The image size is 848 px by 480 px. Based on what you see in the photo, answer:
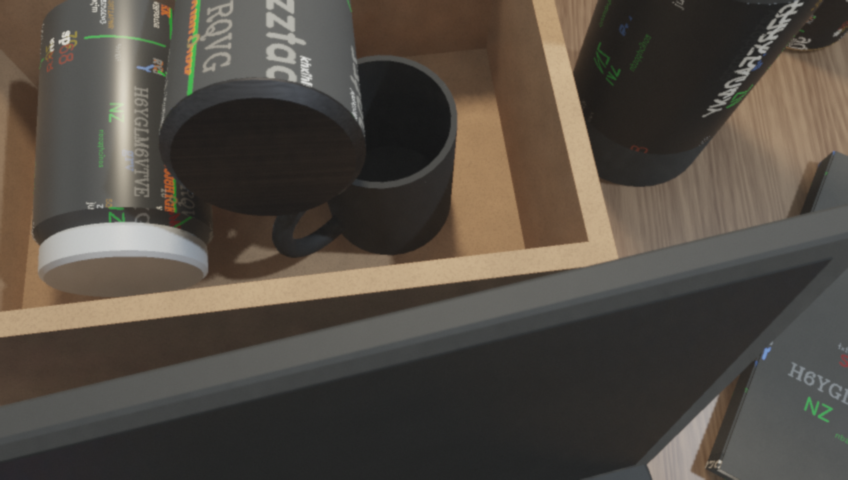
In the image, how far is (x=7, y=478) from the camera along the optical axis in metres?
0.137

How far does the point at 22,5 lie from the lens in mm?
338

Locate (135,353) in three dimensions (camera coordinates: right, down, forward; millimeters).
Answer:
(-123, 49, 277)

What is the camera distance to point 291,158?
0.237m

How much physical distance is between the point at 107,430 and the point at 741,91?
29.4 cm

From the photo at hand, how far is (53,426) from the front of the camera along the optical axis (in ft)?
0.408

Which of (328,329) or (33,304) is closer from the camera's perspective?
(328,329)

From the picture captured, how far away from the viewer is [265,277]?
36.3 cm

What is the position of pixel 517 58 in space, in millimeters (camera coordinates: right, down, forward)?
(48, -93, 330)

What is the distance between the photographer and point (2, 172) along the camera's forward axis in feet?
1.160

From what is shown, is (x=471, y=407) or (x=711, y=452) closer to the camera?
(x=471, y=407)

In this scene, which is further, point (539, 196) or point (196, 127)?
point (539, 196)

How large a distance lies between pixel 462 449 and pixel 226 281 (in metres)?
0.202

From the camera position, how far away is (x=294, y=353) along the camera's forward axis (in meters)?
0.130

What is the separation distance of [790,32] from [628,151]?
0.336 ft

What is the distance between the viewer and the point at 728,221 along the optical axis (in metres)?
0.378

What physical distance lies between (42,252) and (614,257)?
236mm
